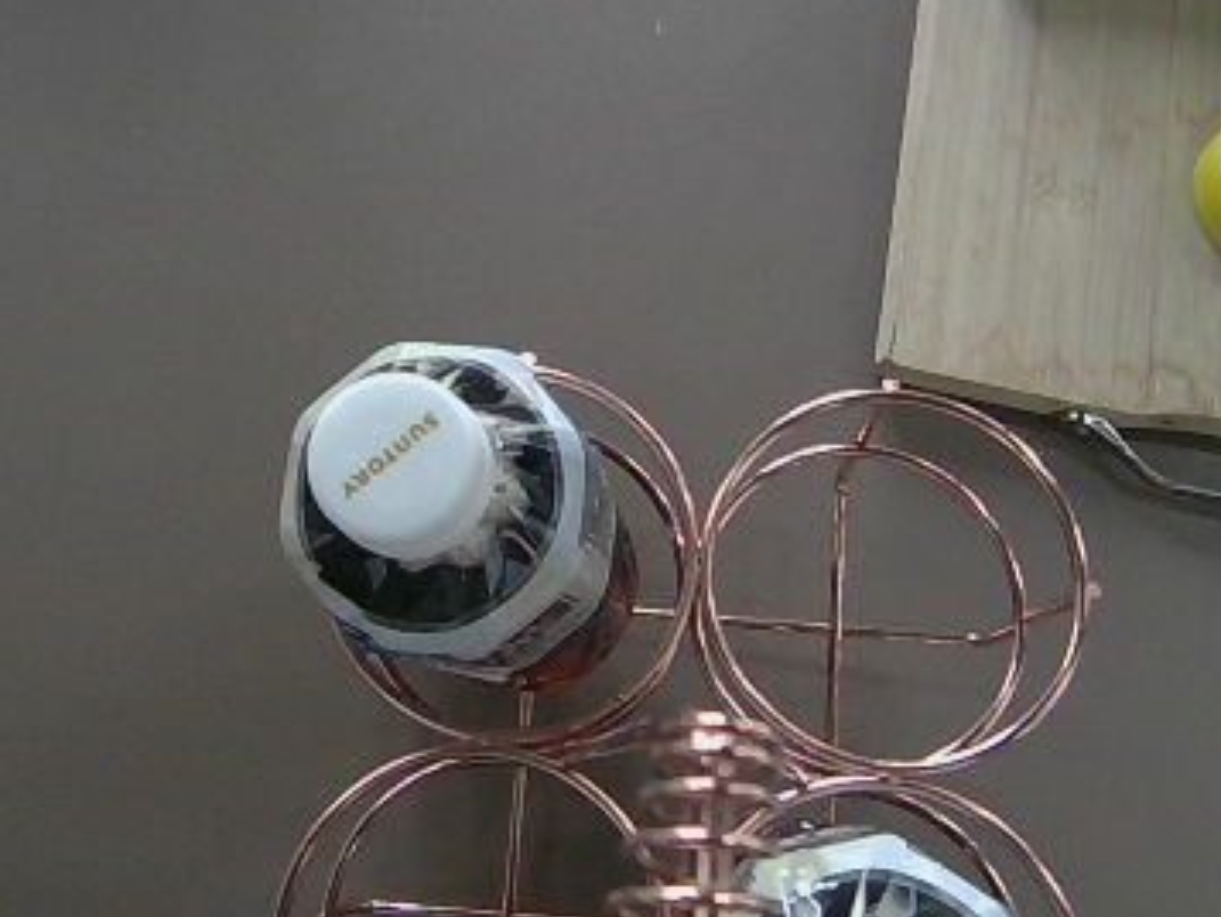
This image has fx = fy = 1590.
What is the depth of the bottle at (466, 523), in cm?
33.0
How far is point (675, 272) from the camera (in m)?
0.52
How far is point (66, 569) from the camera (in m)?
0.47
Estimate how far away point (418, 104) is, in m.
0.53
